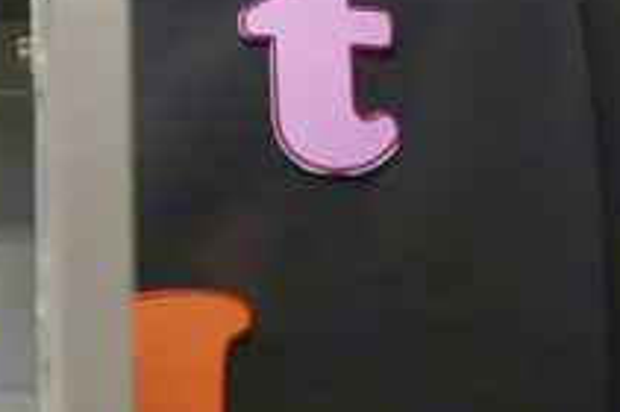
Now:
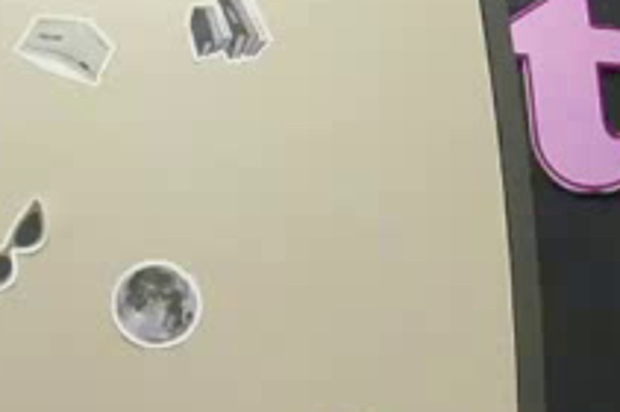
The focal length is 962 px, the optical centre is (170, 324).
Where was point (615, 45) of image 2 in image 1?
[374, 27]
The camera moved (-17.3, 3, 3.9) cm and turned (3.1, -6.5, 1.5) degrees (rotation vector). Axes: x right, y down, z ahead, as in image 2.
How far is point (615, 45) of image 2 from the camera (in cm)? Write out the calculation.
Same point in image 1: (374, 27)
Lens distortion: too large to triangulate
Estimated depth ≈ 99.5 cm
